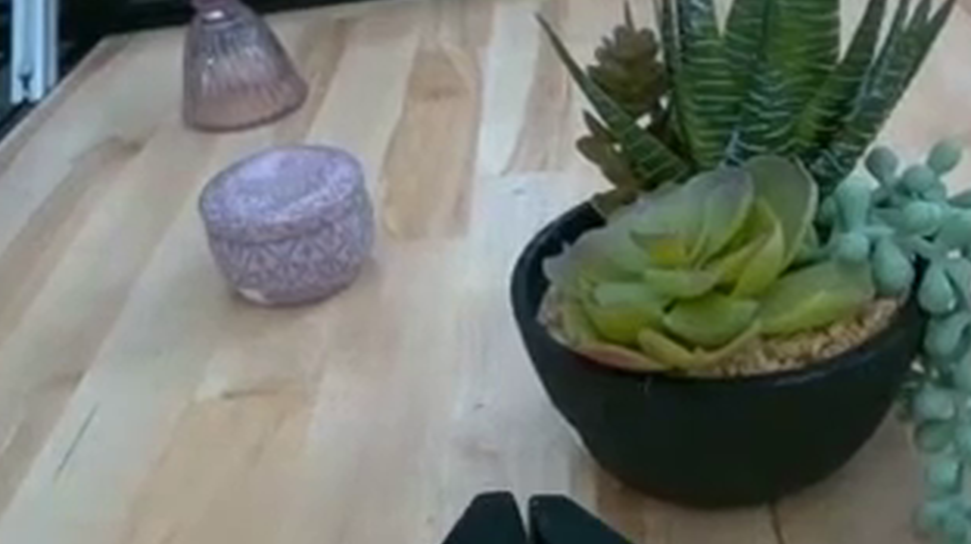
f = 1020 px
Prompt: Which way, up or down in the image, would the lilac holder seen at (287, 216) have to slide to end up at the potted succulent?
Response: Down

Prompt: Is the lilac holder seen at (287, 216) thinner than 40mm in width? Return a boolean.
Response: False

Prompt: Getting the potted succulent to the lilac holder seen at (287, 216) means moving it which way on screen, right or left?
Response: Left

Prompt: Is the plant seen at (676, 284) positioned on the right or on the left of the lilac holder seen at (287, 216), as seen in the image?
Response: Right

